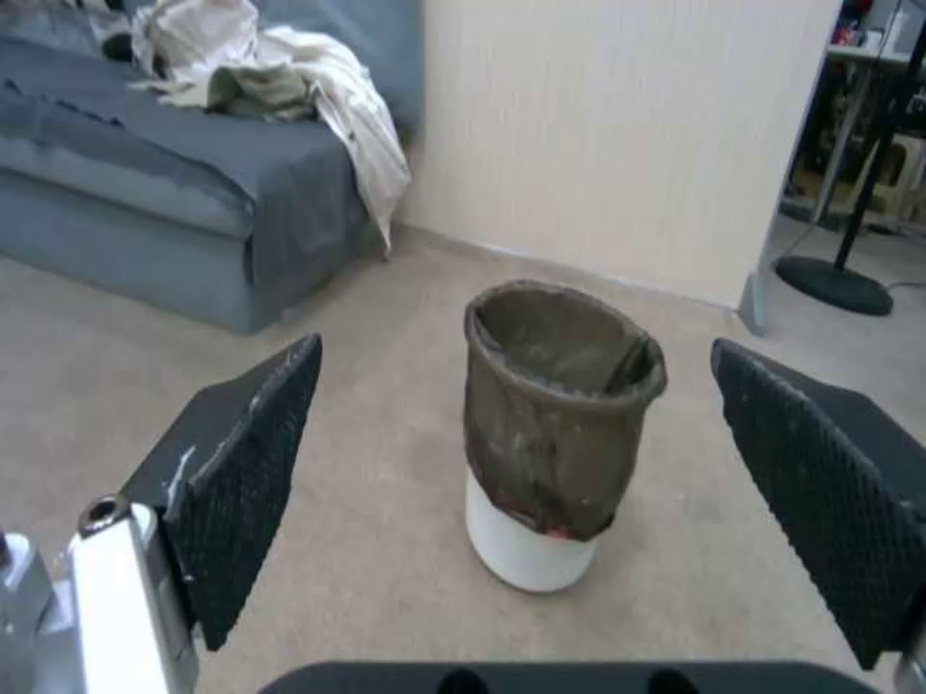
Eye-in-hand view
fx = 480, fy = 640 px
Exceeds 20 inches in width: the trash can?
No.
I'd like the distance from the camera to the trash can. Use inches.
20.5 inches.
